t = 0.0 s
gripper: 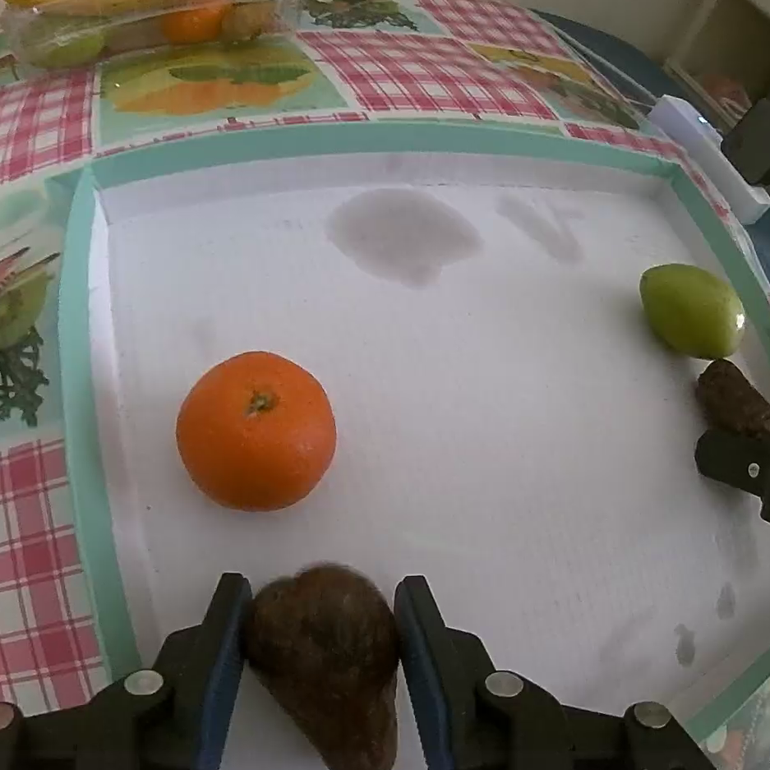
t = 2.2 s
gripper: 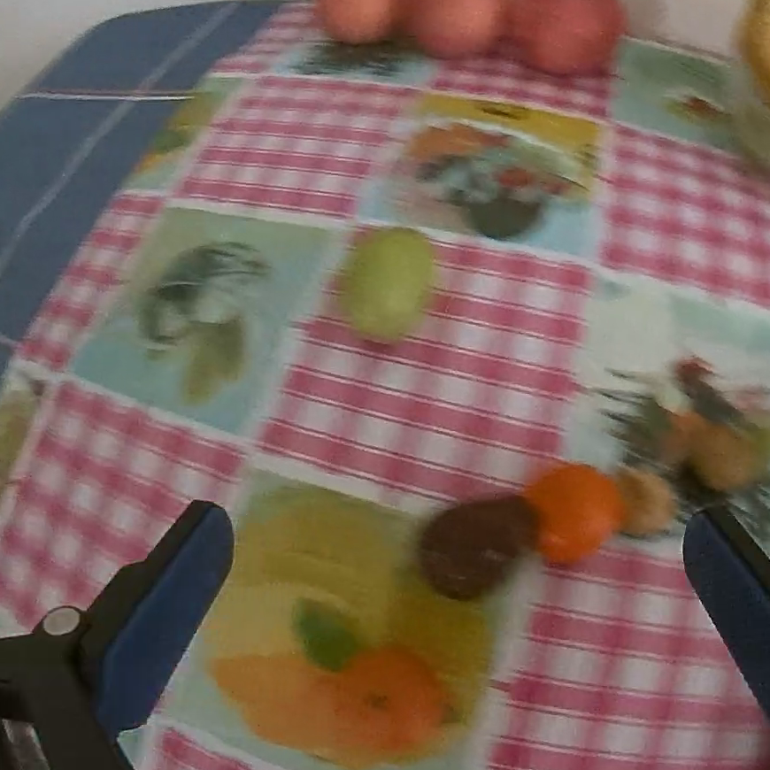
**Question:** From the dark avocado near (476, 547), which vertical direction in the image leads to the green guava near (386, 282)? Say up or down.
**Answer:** Up.

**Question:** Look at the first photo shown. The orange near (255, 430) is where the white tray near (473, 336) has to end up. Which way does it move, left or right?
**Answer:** Left.

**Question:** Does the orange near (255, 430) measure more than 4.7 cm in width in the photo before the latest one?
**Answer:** No.

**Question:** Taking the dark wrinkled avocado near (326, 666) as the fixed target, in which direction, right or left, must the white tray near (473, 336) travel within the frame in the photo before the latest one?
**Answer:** Left.

